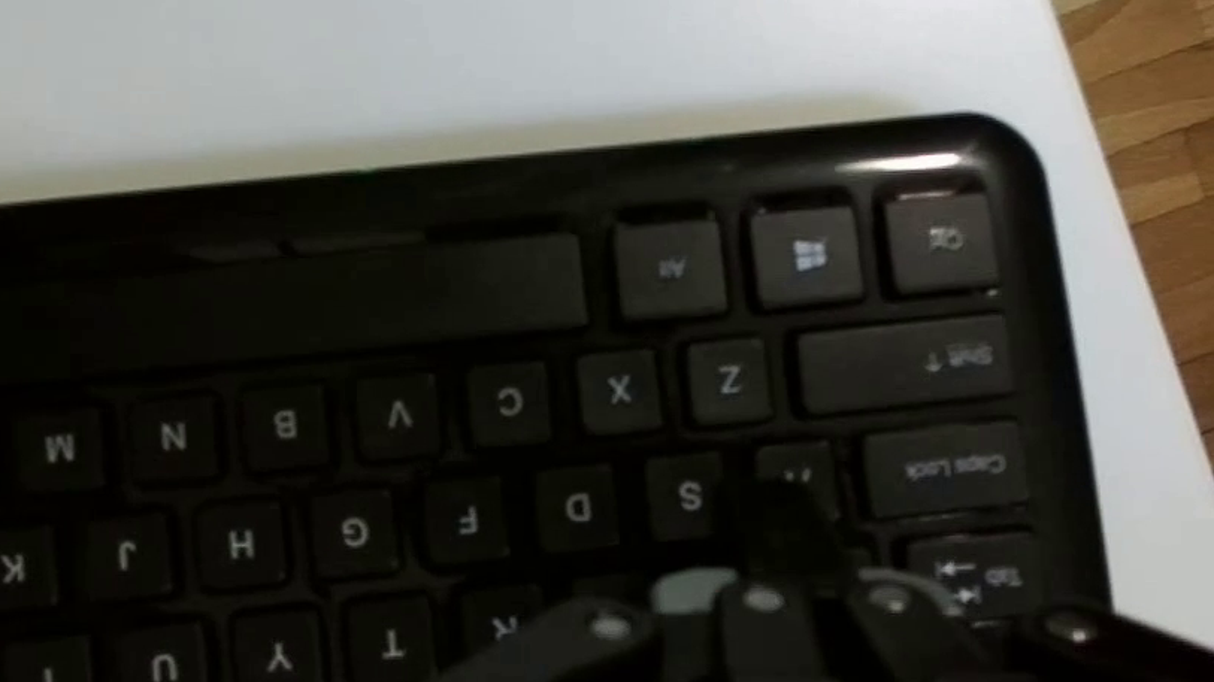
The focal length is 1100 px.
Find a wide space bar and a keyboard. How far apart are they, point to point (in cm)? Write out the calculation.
Wide space bar: pixel (405, 297), depth ~ 18.7 cm
Keyboard: pixel (93, 476), depth ~ 18.4 cm
Offset across the image ~ 6.0 cm
Depth offset = 18.7 - 18.4 = 0.3 cm
Distance = sqrt(offset across the image**2 + depth offset**2) = sqrt(6.0**2 + 0.3**2) = 6.0 cm
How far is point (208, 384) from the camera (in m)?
0.188
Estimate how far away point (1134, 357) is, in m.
0.208
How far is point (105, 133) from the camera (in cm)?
20.2
